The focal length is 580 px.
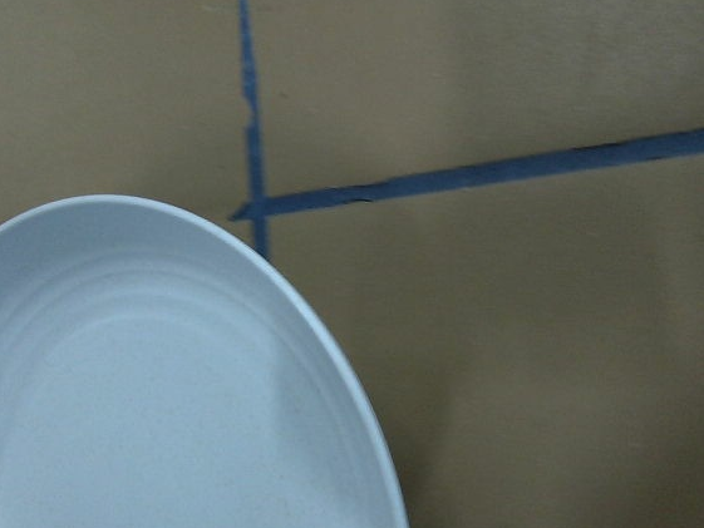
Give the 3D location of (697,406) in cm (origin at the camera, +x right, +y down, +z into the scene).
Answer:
(13.4, 5.6, 22.3)

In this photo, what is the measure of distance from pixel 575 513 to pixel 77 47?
0.38 metres

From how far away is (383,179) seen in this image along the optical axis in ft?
0.91

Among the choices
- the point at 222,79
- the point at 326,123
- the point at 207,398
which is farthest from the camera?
the point at 222,79

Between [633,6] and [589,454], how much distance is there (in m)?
0.18

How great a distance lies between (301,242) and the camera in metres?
0.29

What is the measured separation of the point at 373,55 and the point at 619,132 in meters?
0.12

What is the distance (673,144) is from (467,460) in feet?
0.52

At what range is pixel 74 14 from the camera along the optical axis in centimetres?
36.8

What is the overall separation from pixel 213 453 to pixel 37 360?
0.272 ft

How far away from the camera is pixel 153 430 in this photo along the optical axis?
0.668 ft

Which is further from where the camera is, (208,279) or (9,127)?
(9,127)

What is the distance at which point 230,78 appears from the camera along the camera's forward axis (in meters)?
0.32

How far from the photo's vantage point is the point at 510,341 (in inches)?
9.93

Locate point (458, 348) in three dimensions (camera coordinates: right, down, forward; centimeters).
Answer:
(4.8, 3.8, 26.1)

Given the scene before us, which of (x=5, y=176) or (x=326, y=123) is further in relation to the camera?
(x=5, y=176)

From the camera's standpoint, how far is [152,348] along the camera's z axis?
20.7cm

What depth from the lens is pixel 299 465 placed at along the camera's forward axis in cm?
19.2

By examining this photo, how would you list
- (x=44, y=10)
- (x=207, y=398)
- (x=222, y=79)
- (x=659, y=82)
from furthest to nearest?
(x=44, y=10), (x=222, y=79), (x=659, y=82), (x=207, y=398)

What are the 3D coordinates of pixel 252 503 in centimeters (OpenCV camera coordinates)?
(-3.3, 7.9, 19.1)

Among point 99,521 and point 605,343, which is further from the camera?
point 605,343

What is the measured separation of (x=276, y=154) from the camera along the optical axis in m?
0.30

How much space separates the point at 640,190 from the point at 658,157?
0.047 feet
